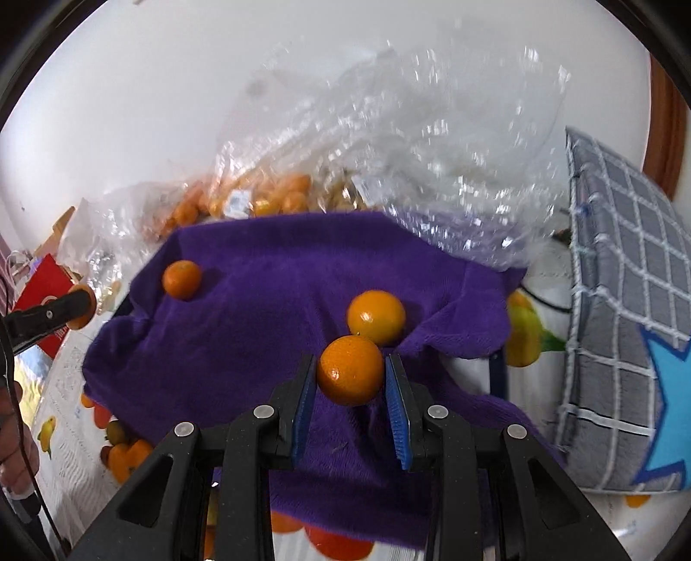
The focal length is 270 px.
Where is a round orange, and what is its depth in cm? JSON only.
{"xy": [351, 365], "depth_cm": 11.0}
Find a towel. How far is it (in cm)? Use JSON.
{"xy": [281, 281], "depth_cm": 22.0}
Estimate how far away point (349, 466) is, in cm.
11.5
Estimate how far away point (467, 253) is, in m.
0.162
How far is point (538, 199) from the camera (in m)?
0.151
